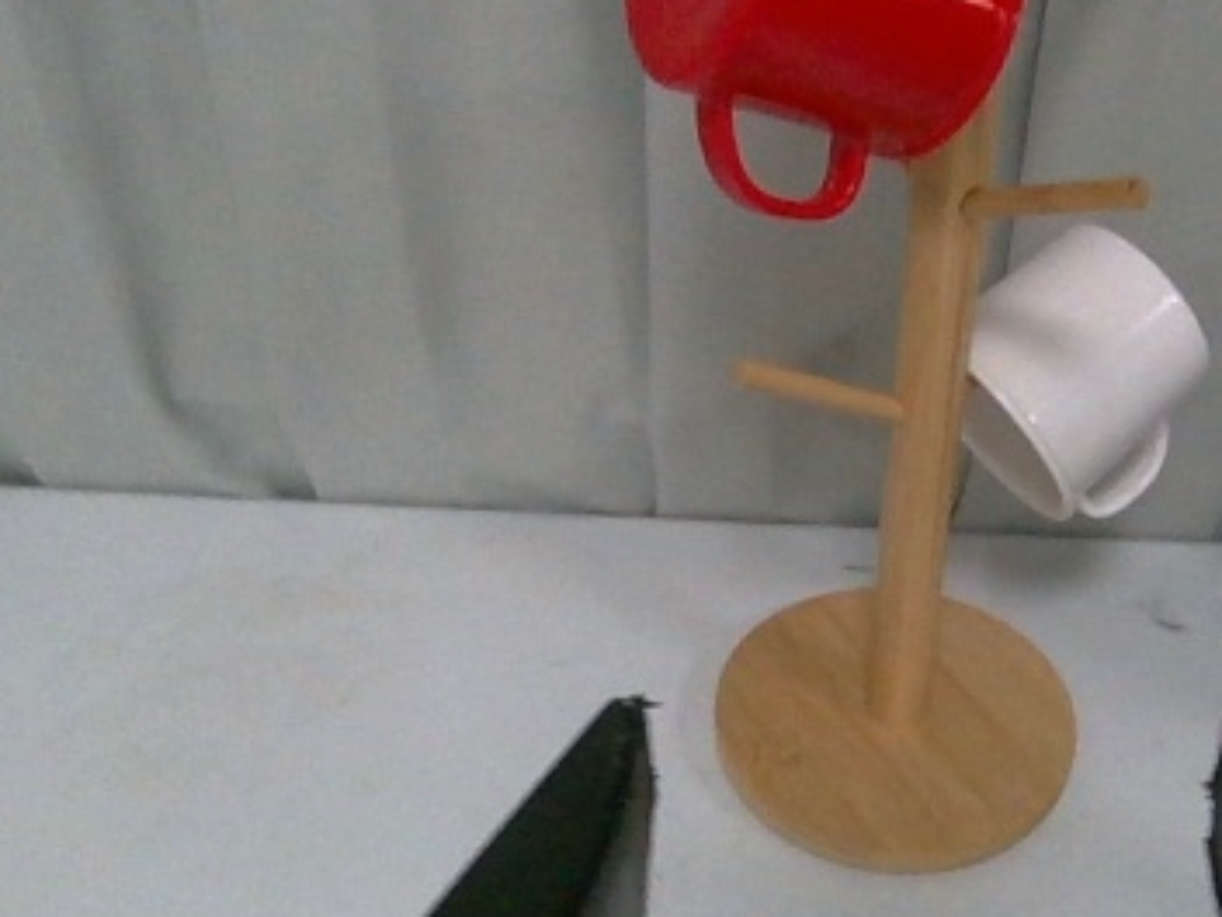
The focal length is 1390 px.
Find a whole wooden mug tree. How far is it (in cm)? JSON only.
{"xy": [893, 727], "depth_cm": 47.4}
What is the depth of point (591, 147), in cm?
46.1
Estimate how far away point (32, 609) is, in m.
0.534
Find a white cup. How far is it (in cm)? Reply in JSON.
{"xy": [1084, 349], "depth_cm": 40.9}
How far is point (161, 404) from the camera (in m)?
0.541
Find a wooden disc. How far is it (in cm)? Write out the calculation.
Pixel: (932, 797)
Opposite edges: (720, 731), (1074, 731)
Span in pixels = 1074 - 720 = 354 px
True span ≈ 12.2 cm
Depth = focal length * true span / span in pixels = 1390 * 12.2 / 354 = 47.9 cm
